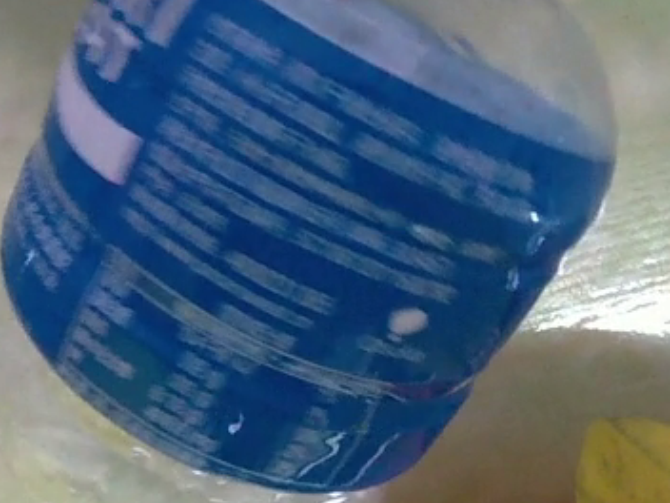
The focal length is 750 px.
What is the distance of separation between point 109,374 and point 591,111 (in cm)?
8.9

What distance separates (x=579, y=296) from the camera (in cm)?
14.3

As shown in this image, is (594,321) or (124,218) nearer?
(124,218)

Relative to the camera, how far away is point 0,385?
0.495 ft

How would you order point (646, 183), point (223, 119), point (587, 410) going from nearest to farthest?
point (223, 119) < point (646, 183) < point (587, 410)

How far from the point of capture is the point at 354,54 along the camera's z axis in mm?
63

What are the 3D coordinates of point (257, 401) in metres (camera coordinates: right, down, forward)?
(-0.008, 0.014, 0.074)

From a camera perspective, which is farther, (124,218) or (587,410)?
(587,410)

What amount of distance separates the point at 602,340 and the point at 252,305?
97 millimetres

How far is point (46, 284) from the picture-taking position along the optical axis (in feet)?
0.245

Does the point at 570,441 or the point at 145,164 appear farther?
the point at 570,441

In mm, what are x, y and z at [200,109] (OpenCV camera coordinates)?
(-12, -13, 65)

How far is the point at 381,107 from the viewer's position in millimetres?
63

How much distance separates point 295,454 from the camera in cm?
7.9

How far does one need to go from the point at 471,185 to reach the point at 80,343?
41 millimetres

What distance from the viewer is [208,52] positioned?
6.4 centimetres

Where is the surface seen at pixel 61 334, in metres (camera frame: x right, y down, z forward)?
(-0.028, 0.008, 0.074)

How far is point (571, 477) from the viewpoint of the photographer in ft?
0.534

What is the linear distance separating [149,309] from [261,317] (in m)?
0.011

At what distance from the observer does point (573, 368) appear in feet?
0.493

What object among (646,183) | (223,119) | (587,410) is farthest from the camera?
(587,410)
